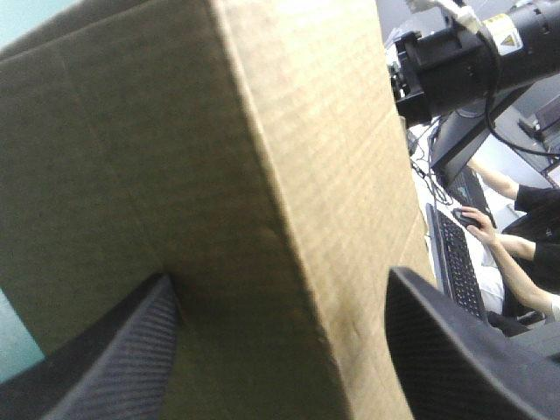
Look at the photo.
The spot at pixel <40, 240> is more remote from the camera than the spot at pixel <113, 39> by thirty-five millimetres.
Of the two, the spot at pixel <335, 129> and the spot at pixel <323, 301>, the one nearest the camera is the spot at pixel <323, 301>.
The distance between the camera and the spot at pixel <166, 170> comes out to one hundred one millimetres.
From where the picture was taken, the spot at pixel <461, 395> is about seventy-six millimetres away.
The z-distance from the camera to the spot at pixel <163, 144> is ninety-nine millimetres.
